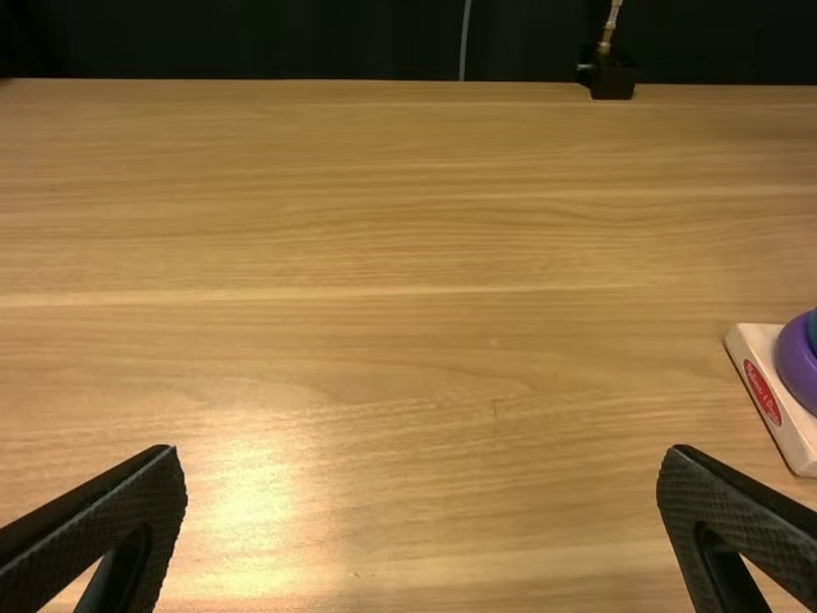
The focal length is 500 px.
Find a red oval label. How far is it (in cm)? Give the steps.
Location: (764, 396)
Edge pixels: (746, 360), (779, 426)
Apparent size = √((779 − 746)² + (426 − 360)²) = 74 px
Actual size ≈ 3.7 cm
Distance = focal length × actual size ÷ apparent size = 500 × 3.7 ÷ 74 = 25.0 cm
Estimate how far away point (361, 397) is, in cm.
25.1
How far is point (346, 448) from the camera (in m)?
0.230
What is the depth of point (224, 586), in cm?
18.6
